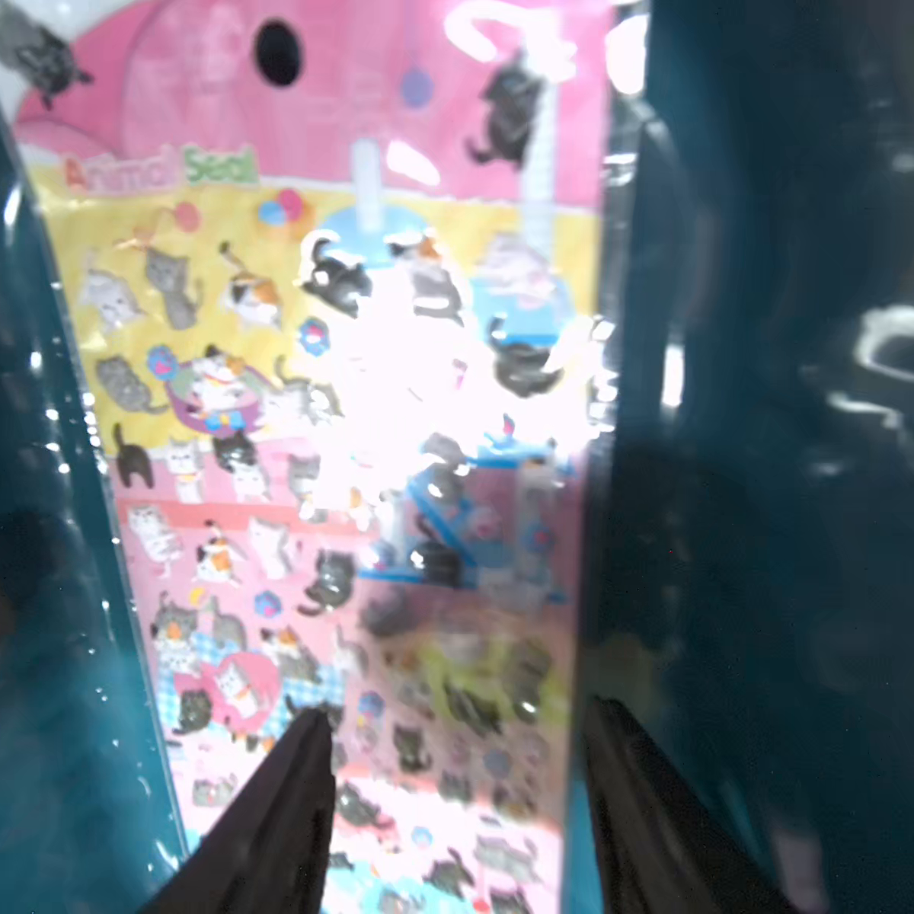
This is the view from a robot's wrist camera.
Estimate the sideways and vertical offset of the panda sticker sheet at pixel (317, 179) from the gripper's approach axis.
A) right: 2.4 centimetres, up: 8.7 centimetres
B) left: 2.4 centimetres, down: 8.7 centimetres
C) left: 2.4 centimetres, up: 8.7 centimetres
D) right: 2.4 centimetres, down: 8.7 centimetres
C

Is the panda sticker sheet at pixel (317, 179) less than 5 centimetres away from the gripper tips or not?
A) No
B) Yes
A

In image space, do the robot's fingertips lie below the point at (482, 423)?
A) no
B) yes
B

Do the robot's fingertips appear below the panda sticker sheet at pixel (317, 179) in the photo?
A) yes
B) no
A

